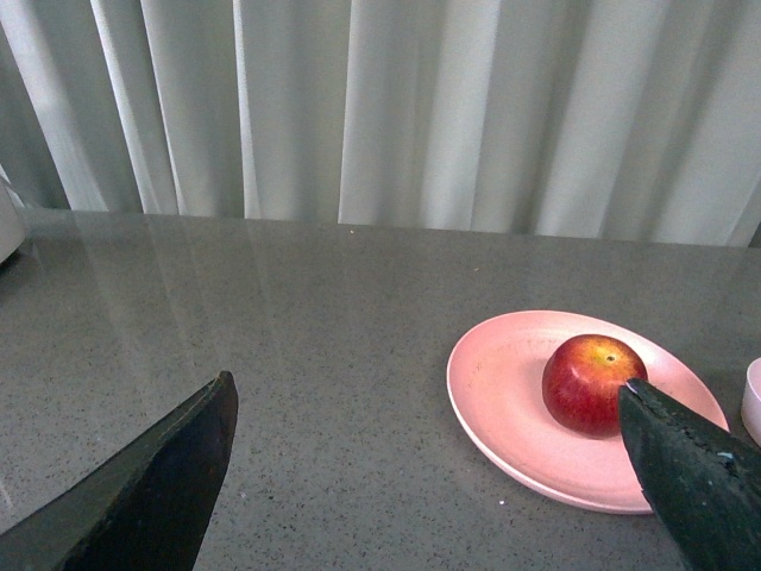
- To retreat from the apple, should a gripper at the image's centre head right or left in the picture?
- left
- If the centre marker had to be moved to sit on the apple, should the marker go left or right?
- right
